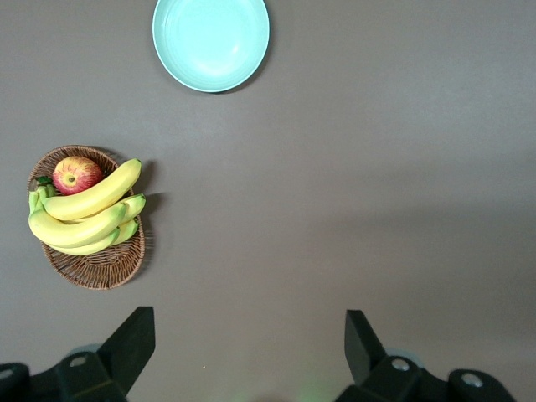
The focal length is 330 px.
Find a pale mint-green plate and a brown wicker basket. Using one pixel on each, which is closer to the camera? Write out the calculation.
Pale mint-green plate: at (211, 42), depth ≈ 56.2 cm
Brown wicker basket: at (91, 272), depth ≈ 64.4 cm
Depths: 56.2 < 64.4
Closer to the camera: pale mint-green plate
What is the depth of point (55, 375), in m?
0.099
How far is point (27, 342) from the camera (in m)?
0.704
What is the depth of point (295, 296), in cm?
65.0
